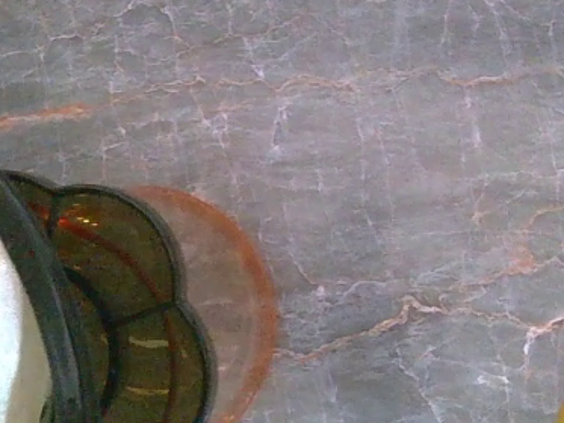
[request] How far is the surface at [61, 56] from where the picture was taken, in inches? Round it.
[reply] The surface at [61, 56] sits about 10 inches away.
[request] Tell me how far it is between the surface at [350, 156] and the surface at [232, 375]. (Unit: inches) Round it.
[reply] Around 4 inches, point to point.
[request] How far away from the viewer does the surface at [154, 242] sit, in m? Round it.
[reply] The camera is 0.15 metres from the surface at [154, 242].
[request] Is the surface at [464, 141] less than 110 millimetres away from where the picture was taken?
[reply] no
